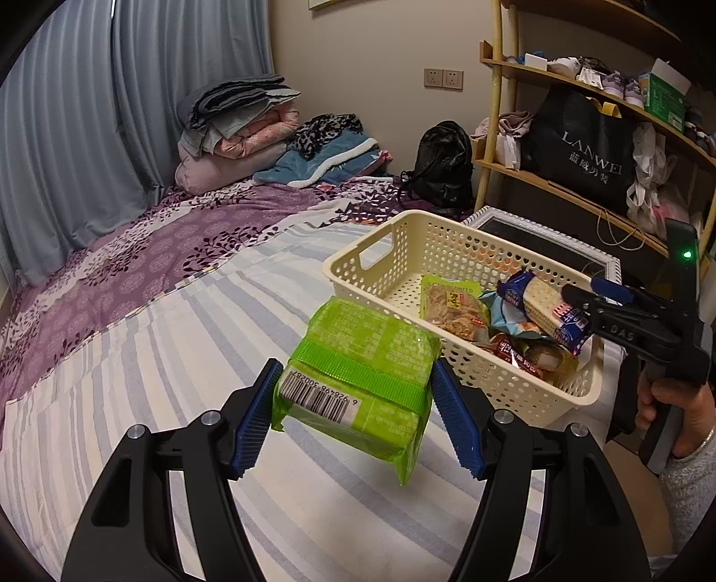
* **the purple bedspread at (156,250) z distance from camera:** 750 mm.
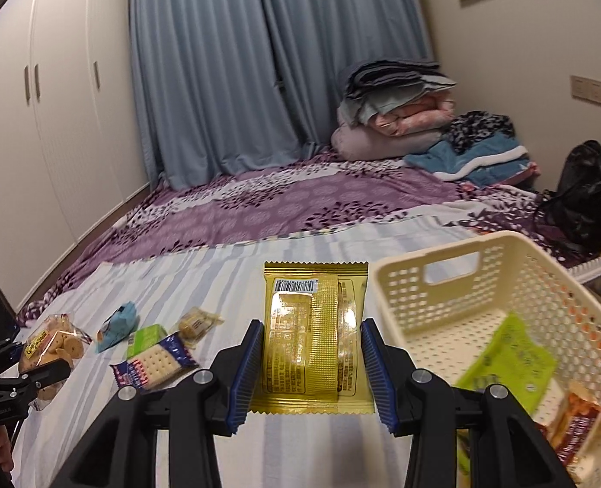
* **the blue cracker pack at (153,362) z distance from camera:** 277 mm.
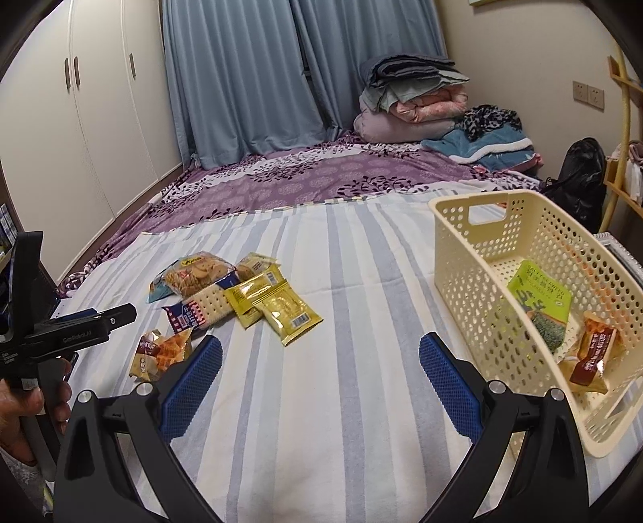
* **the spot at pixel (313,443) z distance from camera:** 168 mm.
